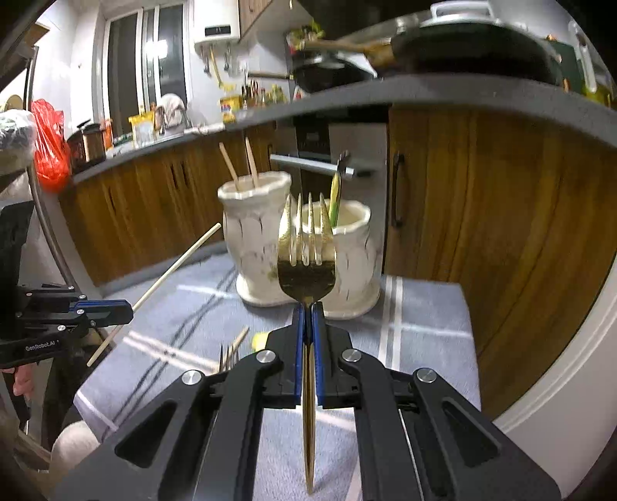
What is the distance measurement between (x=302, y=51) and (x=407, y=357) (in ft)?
5.408

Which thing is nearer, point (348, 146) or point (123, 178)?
point (348, 146)

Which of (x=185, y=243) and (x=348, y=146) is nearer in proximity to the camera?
(x=348, y=146)

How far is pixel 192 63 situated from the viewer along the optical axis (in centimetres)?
122.9

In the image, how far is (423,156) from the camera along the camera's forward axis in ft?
1.132

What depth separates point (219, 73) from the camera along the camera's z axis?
134.5 cm

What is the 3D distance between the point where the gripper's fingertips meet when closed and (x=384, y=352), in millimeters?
140

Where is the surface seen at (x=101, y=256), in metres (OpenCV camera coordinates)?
(-1.228, 0.022, 1.034)

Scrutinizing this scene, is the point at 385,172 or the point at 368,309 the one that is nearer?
the point at 368,309

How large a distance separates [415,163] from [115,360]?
56.2cm

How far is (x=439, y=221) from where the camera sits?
14.36 inches

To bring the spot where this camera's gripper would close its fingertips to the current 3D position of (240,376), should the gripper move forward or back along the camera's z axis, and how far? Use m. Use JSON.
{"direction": "back", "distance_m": 0.061}

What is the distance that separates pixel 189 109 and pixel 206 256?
1.072 meters

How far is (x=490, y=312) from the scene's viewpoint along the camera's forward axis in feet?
0.995

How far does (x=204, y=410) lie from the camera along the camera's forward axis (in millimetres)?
60

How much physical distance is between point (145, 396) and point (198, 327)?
11.9 cm

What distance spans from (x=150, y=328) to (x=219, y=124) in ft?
3.915

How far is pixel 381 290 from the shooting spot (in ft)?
0.995

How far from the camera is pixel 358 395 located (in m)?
0.066

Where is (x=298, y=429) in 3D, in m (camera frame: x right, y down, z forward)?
(-0.006, 0.150, 0.162)

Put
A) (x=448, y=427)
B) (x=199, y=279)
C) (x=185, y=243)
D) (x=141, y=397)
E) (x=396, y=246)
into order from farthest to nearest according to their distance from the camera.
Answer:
(x=185, y=243) > (x=396, y=246) > (x=199, y=279) > (x=141, y=397) > (x=448, y=427)

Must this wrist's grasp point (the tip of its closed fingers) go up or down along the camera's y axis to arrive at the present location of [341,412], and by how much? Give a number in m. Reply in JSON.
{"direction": "down", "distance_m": 0.103}

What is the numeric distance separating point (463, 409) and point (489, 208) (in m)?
0.331

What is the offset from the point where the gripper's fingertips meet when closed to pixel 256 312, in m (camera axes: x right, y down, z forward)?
(-0.065, 0.040, 0.167)

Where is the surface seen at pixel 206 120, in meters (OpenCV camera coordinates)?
(-0.737, -0.979, 1.447)

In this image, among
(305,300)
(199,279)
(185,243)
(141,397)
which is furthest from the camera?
(185,243)

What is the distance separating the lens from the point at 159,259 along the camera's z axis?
1.260 meters
